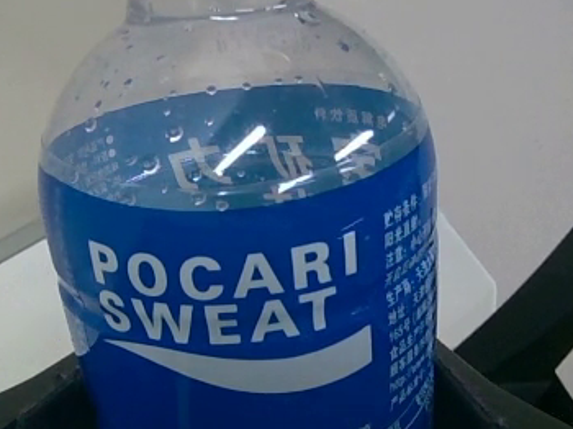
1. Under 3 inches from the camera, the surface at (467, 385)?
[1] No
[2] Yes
[1] No
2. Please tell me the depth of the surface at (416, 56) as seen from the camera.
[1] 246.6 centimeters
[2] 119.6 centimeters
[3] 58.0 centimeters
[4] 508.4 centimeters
[3] 58.0 centimeters
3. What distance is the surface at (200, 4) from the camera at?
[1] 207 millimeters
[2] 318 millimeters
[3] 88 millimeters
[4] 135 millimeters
[3] 88 millimeters
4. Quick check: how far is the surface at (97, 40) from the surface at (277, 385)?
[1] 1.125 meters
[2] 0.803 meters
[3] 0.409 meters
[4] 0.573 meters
[4] 0.573 meters
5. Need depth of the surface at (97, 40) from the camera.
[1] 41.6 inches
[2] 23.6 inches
[2] 23.6 inches
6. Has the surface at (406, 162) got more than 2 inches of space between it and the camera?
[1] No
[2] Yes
[2] Yes
